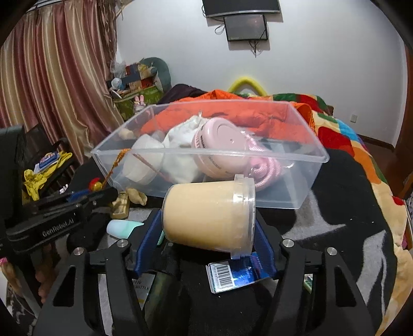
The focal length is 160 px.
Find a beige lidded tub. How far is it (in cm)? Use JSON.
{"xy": [206, 211], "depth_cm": 10.6}
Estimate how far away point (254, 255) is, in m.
0.115
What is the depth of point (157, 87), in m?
1.591
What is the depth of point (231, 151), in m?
0.123
